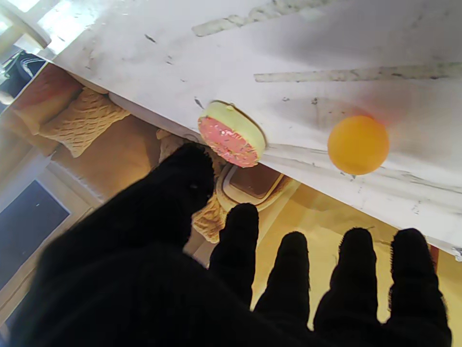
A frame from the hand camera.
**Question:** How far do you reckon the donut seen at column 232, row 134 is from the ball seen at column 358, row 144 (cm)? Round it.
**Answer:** 14 centimeters.

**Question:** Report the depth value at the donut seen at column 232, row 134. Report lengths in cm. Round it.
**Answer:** 27 centimeters.

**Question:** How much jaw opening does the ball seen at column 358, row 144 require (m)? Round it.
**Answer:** 0.04 meters.

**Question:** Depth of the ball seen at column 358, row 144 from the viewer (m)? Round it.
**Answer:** 0.16 meters.

